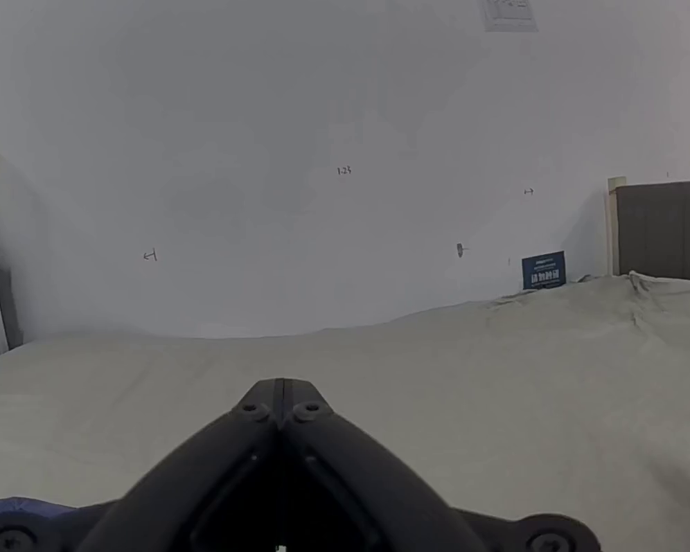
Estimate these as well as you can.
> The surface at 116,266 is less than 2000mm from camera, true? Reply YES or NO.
YES.
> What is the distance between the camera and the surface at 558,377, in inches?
25.8in.
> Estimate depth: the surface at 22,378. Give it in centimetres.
71.4cm.
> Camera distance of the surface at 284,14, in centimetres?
104.8cm.
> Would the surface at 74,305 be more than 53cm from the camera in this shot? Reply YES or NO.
YES.
